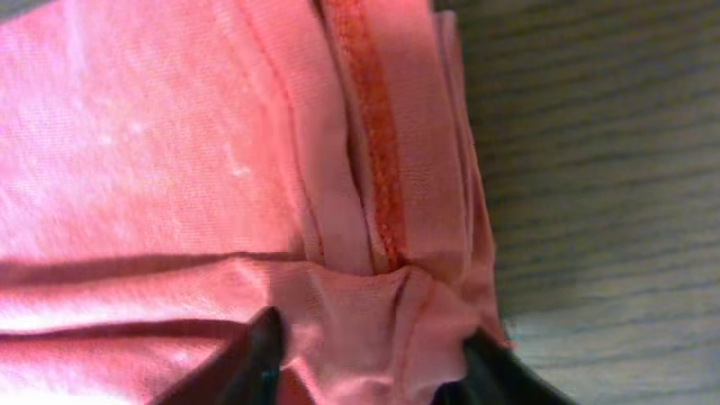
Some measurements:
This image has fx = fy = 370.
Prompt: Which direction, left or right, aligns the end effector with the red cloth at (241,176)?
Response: left

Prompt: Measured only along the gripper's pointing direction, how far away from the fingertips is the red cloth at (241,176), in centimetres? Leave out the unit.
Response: 1.1

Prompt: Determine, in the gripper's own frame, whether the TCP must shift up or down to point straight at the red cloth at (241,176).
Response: up

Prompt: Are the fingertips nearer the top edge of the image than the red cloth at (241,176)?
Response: no

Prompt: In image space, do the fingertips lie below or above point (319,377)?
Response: above

